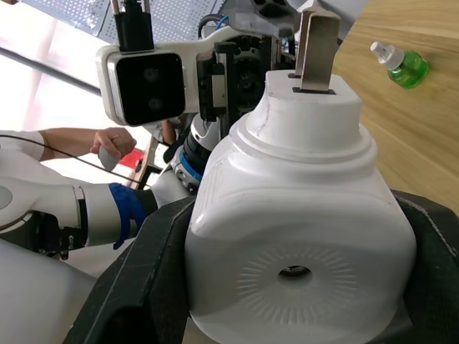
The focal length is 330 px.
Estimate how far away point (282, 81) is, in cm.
8.5
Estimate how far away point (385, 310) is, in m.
0.083
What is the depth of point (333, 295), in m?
0.082
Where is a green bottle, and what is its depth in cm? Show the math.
Pixel: (407, 68)
Endpoints: (388, 72), (407, 50)
Size in pixels = √((407 − 388)² + (72 − 50)²) = 29 px
Actual size ≈ 3.6 cm
Depth = focal length × actual size ÷ size in pixels = 330 × 3.6 ÷ 29 = 41.0 cm
